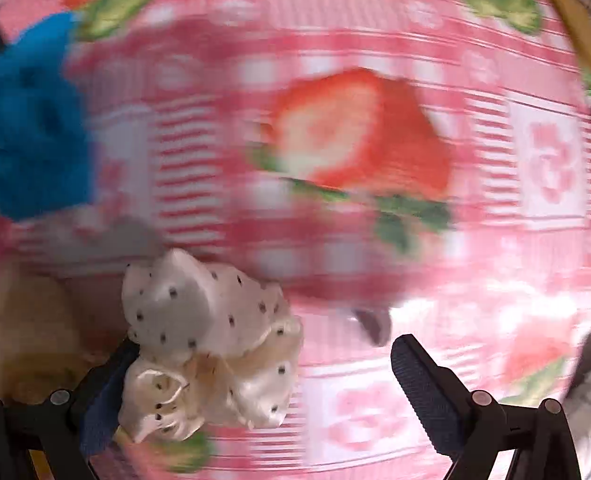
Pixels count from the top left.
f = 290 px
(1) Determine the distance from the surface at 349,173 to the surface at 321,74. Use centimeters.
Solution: Roughly 4.5 cm.
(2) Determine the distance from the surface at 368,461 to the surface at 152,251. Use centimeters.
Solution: Roughly 16.4 cm.
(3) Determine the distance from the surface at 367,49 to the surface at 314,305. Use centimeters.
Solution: Roughly 11.5 cm.
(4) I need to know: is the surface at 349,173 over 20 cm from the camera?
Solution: no
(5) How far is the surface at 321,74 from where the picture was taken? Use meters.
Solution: Around 0.107 m.
